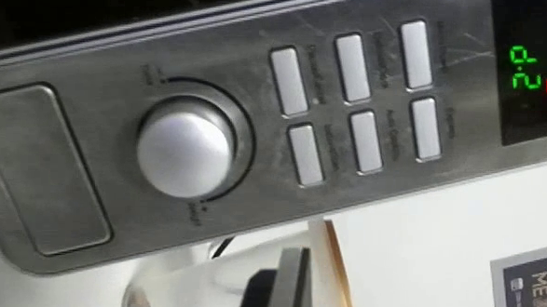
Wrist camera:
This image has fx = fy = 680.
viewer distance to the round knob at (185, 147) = 23 cm
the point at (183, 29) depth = 22 cm
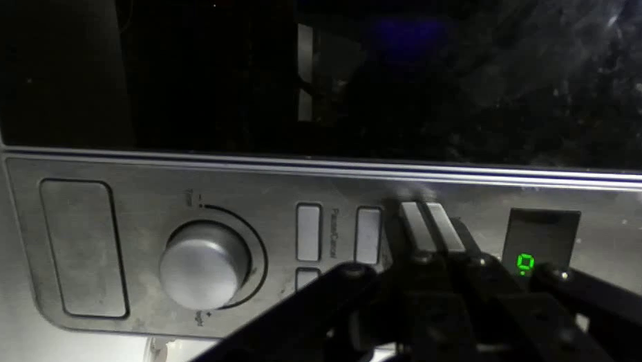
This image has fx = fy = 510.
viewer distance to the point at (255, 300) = 20 cm
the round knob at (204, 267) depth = 19 cm
